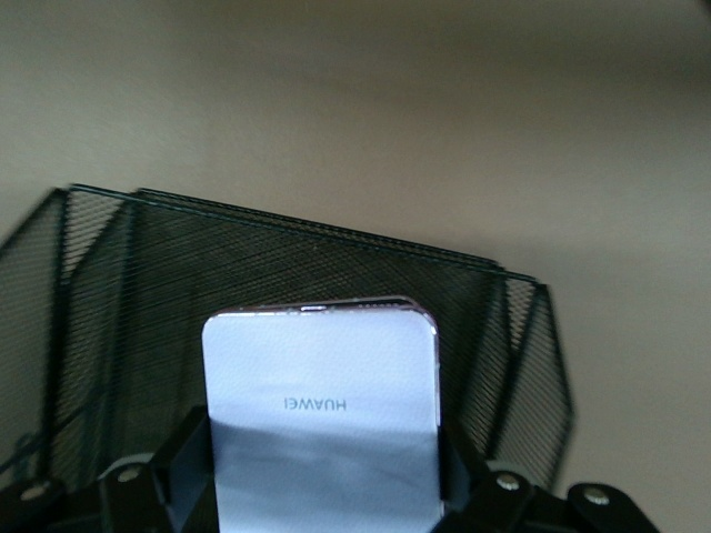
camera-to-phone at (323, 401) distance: 14.4 cm.
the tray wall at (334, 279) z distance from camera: 28.3 cm.
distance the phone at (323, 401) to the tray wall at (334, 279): 14.4 cm.
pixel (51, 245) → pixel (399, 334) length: 16.7 cm.
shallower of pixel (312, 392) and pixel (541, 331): Pixel (312, 392).
